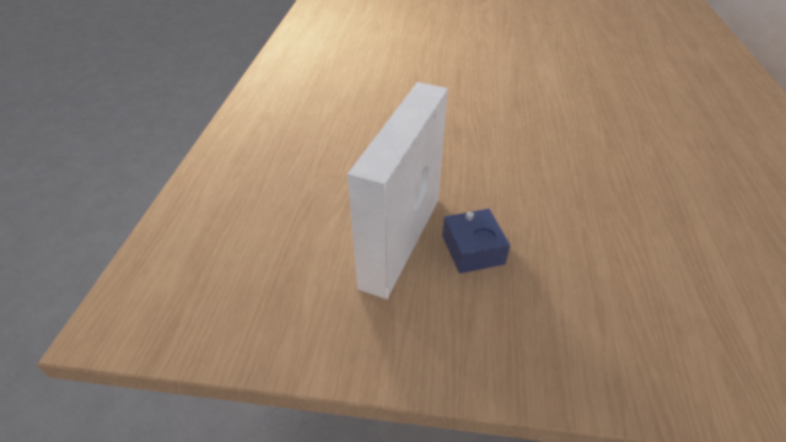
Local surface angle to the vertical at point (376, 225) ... 0°
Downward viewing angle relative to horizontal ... 45°
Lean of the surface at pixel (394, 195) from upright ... 0°
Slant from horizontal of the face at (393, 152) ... 0°
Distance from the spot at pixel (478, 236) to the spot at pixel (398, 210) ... 131 millimetres
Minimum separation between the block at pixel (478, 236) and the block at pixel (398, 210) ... 26 millimetres
